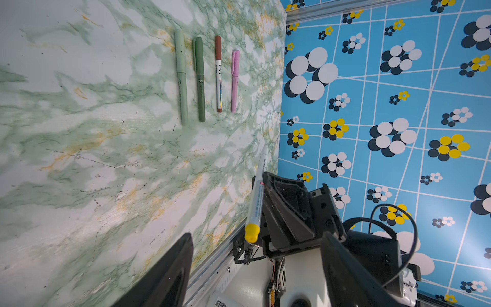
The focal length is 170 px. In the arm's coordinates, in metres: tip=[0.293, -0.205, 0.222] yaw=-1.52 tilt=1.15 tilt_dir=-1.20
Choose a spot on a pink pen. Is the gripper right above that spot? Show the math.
Pink pen: at (236, 54)
Going straight down, the gripper lands at: (74, 179)
Offset right in the image ≈ 0.296 m
Offset up in the image ≈ 0.186 m
Image right, in the arm's axes = (cos(yaw), sin(yaw)) = (cos(-1.52), sin(-1.52)) = (0.051, -0.999)
Image up, in the arm's axes = (-sin(yaw), cos(yaw)) = (0.999, 0.051)
Move = offset right × image right + offset up × image up = 0.296 × (0.051, -0.999) + 0.186 × (0.999, 0.051) = (0.201, -0.286) m
Target = tip + move = (0.293, -0.205) + (0.201, -0.286) = (0.494, -0.491) m
Length of the move = √(0.201² + (-0.286)²) = 0.350 m
Lined up (within 0.02 m)? 0.350 ≥ 0.02, so no
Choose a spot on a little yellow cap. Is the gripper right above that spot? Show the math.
Little yellow cap: at (251, 228)
Going straight down, the gripper lands at: (74, 179)
Offset right in the image ≈ 0.024 m
Offset up in the image ≈ -0.012 m
Image right, in the arm's axes = (cos(yaw), sin(yaw)) = (cos(-1.52), sin(-1.52)) = (0.051, -0.999)
Image up, in the arm's axes = (-sin(yaw), cos(yaw)) = (0.999, 0.051)
Move = offset right × image right + offset up × image up = 0.024 × (0.051, -0.999) + (-0.012) × (0.999, 0.051) = (-0.011, -0.025) m
Target = tip + move = (0.293, -0.205) + (-0.011, -0.025) = (0.282, -0.230) m
Length of the move = √((-0.011)² + (-0.025)²) = 0.027 m
Lined up (within 0.02 m)? 0.027 ≥ 0.02, so no
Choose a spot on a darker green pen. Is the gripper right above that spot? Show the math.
Darker green pen: at (198, 42)
Going straight down, the gripper lands at: (74, 179)
Offset right in the image ≈ 0.173 m
Offset up in the image ≈ 0.174 m
Image right, in the arm's axes = (cos(yaw), sin(yaw)) = (cos(-1.52), sin(-1.52)) = (0.051, -0.999)
Image up, in the arm's axes = (-sin(yaw), cos(yaw)) = (0.999, 0.051)
Move = offset right × image right + offset up × image up = 0.173 × (0.051, -0.999) + 0.174 × (0.999, 0.051) = (0.183, -0.164) m
Target = tip + move = (0.293, -0.205) + (0.183, -0.164) = (0.476, -0.369) m
Length of the move = √(0.183² + (-0.164)²) = 0.246 m
Lined up (within 0.02 m)? 0.246 ≥ 0.02, so no
